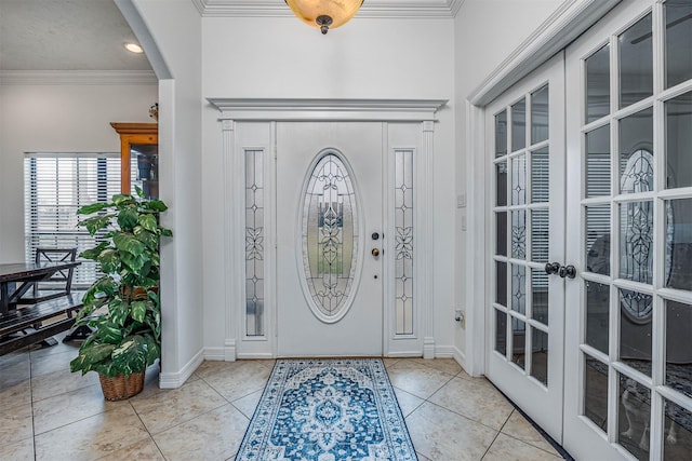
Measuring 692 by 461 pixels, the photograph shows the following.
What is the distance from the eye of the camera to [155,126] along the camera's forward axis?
284 cm

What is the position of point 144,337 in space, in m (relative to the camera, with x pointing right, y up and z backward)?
(-1.33, -0.71, -2.01)

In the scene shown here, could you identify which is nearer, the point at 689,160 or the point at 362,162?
the point at 689,160

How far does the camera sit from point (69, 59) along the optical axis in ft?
11.0

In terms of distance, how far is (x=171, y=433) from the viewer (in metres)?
1.68

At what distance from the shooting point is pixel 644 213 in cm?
118

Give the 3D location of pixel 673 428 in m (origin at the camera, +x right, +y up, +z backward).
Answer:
(1.16, -0.70, -1.08)

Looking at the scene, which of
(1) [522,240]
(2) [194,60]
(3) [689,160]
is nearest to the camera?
(3) [689,160]

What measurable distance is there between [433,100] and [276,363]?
254 cm

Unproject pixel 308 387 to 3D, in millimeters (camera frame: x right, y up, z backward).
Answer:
(-264, -1109, -2156)

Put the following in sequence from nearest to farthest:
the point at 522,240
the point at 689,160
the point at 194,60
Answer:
the point at 689,160
the point at 522,240
the point at 194,60

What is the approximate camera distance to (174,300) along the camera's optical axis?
214cm

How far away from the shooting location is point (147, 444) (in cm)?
159

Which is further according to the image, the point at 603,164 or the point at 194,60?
the point at 194,60

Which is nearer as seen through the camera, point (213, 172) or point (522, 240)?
point (522, 240)

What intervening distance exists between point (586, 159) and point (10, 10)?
4.39 metres

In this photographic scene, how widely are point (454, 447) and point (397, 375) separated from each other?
0.78 metres

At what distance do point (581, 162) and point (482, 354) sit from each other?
152cm

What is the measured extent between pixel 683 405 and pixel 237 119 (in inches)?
117

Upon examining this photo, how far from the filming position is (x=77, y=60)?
11.0ft

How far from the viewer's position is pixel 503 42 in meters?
1.88

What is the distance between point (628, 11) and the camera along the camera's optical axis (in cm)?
121

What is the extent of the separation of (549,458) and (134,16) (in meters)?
3.28
